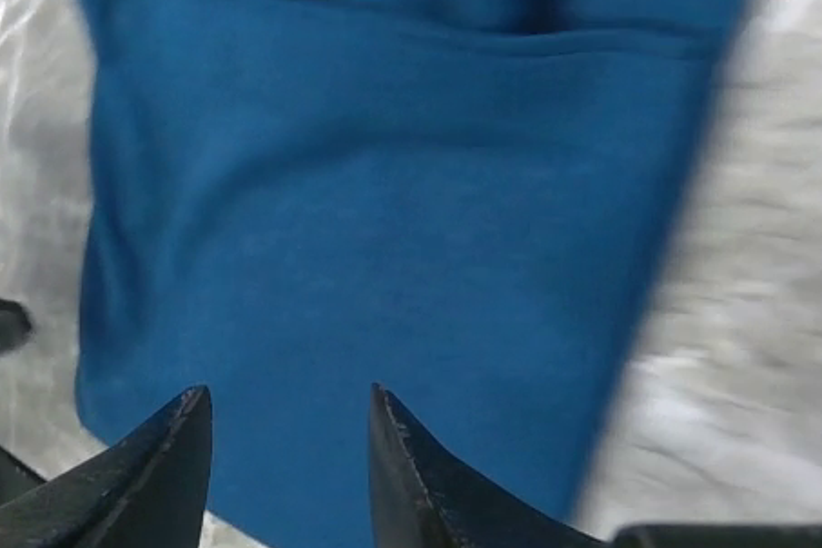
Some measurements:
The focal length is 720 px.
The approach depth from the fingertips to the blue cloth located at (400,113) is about 0.093 meters.
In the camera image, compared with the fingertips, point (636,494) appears lower.
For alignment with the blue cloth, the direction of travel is right.
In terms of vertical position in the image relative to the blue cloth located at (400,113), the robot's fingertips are further down.
